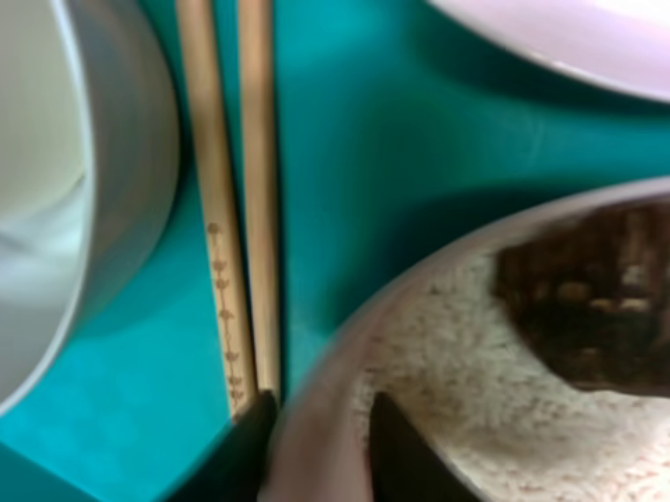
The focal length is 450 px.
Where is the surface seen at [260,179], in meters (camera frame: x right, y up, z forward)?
(-0.017, 0.017, 0.104)

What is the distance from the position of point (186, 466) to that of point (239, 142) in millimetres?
100

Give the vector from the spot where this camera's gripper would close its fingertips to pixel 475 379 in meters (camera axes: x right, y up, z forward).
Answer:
(0.033, 0.007, 0.003)

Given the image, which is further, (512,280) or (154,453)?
(154,453)

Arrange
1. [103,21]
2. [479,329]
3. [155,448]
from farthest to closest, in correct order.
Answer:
[155,448] > [479,329] > [103,21]

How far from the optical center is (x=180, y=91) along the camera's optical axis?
10.3cm

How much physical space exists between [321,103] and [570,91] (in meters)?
0.052

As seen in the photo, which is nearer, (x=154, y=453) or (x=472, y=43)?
(x=472, y=43)

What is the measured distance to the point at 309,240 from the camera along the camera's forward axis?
112 millimetres

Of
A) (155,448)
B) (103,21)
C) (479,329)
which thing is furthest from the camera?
(155,448)

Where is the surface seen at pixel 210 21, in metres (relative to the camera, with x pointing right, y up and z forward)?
(-0.027, 0.050, 0.098)

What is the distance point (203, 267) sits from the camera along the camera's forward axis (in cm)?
11.9

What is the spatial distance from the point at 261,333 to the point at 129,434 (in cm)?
6.4

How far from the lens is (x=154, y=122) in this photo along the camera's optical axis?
88 millimetres

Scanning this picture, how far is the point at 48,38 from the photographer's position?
106 millimetres

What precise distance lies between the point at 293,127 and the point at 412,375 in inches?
2.45

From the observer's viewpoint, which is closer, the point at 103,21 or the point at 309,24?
the point at 103,21

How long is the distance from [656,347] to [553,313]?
0.75 inches

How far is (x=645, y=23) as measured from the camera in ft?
0.272

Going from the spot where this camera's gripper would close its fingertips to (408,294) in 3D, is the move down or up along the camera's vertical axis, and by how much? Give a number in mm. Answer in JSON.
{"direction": "up", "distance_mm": 25}

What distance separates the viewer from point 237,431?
2.86 inches

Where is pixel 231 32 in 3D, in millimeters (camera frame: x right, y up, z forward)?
(-23, 49, 100)

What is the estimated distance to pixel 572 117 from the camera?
0.093 m

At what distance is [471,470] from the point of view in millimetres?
104

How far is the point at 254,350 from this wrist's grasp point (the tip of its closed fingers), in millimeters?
30

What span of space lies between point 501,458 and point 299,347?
0.176ft

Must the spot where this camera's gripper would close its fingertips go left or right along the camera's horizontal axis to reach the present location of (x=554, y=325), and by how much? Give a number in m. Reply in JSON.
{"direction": "right", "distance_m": 0.045}
